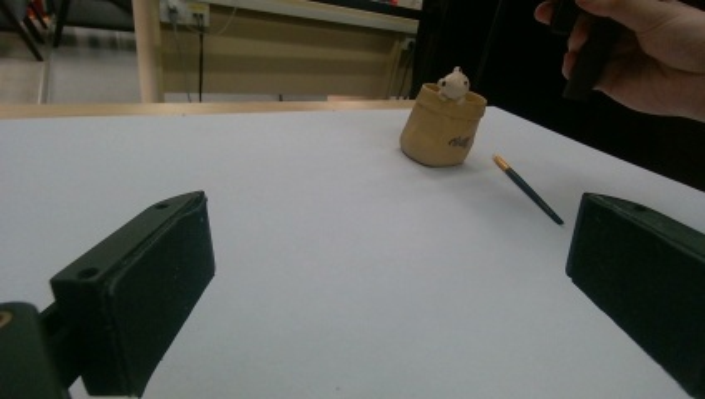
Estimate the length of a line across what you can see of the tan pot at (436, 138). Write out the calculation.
Actual size ≈ 7.3 cm
Edge pixels: (426, 165), (452, 100)
Size in the image = √((452 - 426)² + (165 - 100)²) = 70 px
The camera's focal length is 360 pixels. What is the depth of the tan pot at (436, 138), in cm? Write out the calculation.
Depth = focal length · actual size / size in the image = 360 · 7.3 / 70 = 37.5 cm
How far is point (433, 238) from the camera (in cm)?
28.6
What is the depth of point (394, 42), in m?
1.876
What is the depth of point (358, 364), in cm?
18.0
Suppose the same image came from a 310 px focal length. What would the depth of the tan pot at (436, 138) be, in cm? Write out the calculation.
Depth = focal length · actual size / size in the image = 310 · 7.3 / 70 = 32.3 cm
